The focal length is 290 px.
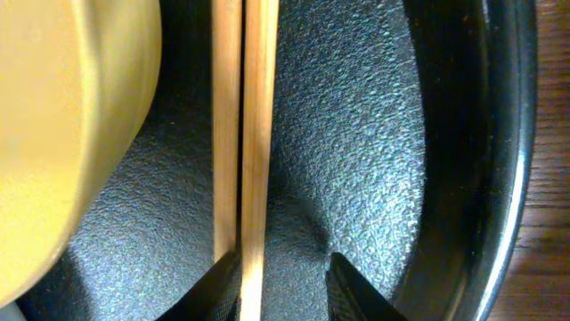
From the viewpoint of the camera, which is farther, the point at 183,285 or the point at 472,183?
the point at 183,285

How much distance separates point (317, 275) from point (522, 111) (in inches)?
3.11

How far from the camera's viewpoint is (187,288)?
11.1 cm

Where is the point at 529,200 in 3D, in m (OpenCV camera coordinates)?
(0.082, 0.014, 0.095)

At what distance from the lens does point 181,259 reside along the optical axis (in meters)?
0.106

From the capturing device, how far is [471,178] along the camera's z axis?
3.24 inches

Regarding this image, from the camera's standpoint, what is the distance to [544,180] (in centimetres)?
9.3

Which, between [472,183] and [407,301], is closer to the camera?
[472,183]

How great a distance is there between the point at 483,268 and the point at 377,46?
0.228 ft

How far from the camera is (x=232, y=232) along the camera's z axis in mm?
96

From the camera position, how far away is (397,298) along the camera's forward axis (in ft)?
0.350

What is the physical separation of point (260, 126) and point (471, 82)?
56mm

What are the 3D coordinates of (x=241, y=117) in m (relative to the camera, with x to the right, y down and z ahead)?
(-0.012, -0.012, 0.086)

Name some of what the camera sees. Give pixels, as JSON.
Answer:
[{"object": "yellow bowl", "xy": [62, 134]}]

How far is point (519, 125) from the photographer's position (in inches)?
2.55

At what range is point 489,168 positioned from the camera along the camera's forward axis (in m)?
0.074

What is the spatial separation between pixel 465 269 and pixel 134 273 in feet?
0.377
